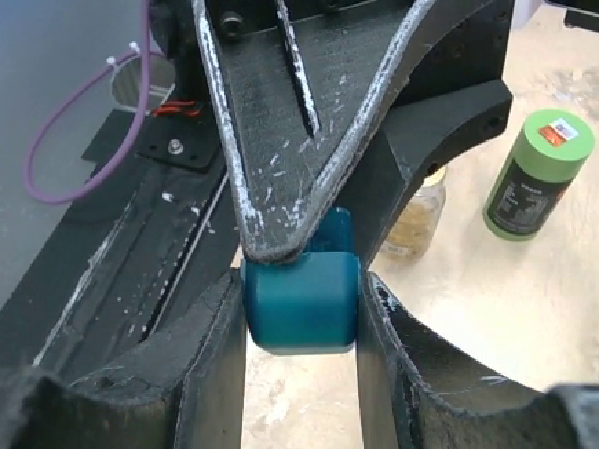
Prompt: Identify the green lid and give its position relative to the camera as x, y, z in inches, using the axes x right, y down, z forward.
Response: (6.7, -2.1, 14.7)

